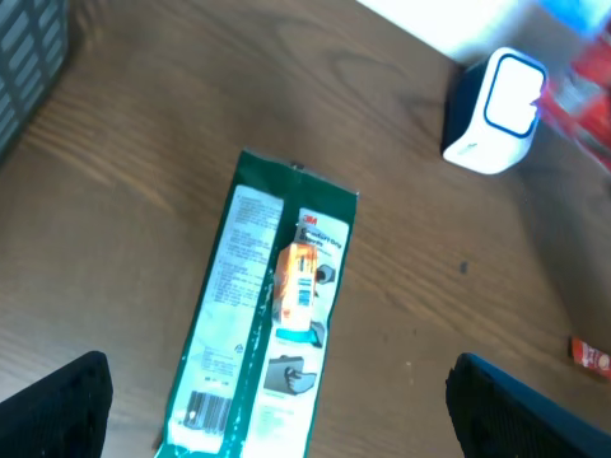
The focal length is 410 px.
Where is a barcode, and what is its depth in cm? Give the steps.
Location: (206, 411)
Edge pixels: (187, 408), (226, 418)
Span in the image = sqrt((226 - 187)^2 + (418 - 408)^2) = 40 px
Actual span ≈ 3.5 cm
Distance = focal length * actual span / span in the image = 410 * 3.5 / 40 = 35.9 cm
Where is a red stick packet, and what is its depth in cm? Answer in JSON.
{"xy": [595, 360], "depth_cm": 52.5}
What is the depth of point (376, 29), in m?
0.52
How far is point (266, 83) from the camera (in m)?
0.46
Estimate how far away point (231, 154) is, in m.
0.43
